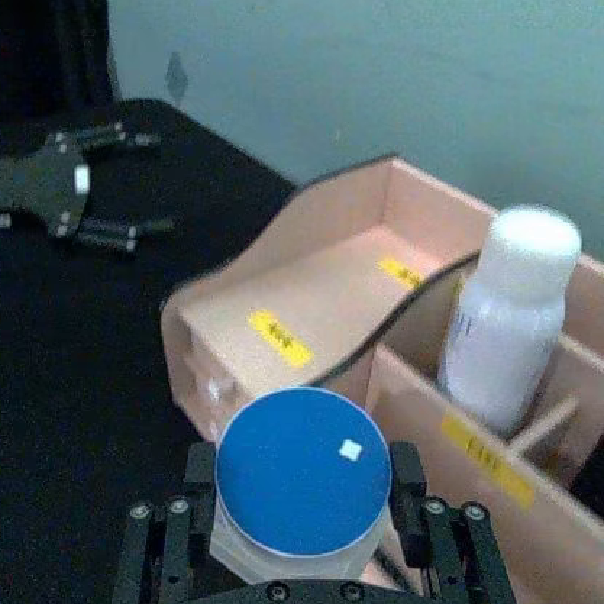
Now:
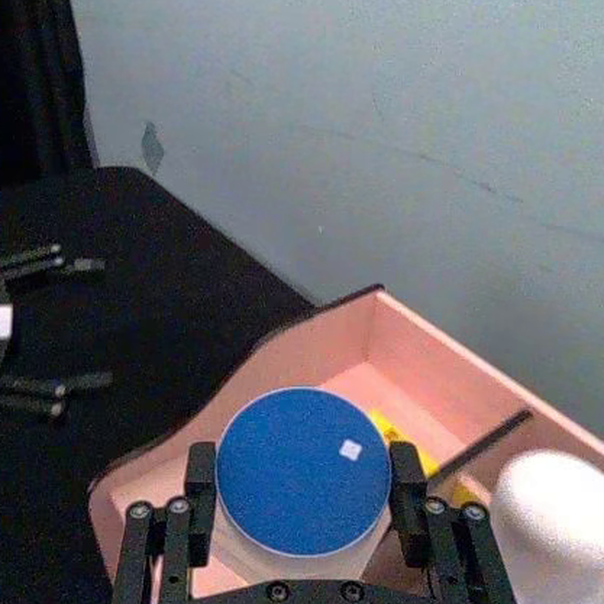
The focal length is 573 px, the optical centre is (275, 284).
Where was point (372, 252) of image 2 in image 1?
[385, 151]
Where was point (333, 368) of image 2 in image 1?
[354, 228]
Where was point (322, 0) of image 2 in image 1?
out of view
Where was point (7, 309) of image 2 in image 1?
[85, 171]
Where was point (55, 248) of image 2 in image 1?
[118, 126]
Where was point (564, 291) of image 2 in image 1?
[551, 161]
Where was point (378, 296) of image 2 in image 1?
[393, 163]
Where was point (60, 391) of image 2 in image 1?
[132, 232]
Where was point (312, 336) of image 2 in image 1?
[337, 194]
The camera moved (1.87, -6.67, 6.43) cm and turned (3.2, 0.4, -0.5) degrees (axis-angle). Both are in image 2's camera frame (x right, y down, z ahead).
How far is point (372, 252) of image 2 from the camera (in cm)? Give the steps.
Match in image 1: (385, 151)
Lens distortion: small
With the camera's turn undone = (385, 151) rotated by (-3.2, -0.4, 0.5) degrees = (381, 185)
Disparity in y = 185 - 252 = -67 px
Pixels from centre = 185 - 284 = -99 px
Depth = (focal length * move down - pixels from centre * move ahead) / disparity = (573 * (-6.67) - (-99) * 6.43) / (-67) = (-3821.91 - (-636.57)) / (-67) = -3185.34 / (-67) = 47.5 cm
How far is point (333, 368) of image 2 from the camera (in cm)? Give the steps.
Match in image 1: (354, 228)
Lens distortion: small
With the camera's turn undone = (354, 228) rotated by (-3.2, -0.4, 0.5) degrees = (350, 261)
Disparity in y = 261 - 368 = -107 px
Pixels from centre = 261 - 284 = -23 px
Depth = (focal length * move down - pixels from centre * move ahead) / disparity = (573 * (-6.67) - (-23) * 6.43) / (-107) = (-3821.91 - (-147.89)) / (-107) = -3674.02 / (-107) = 34.3 cm
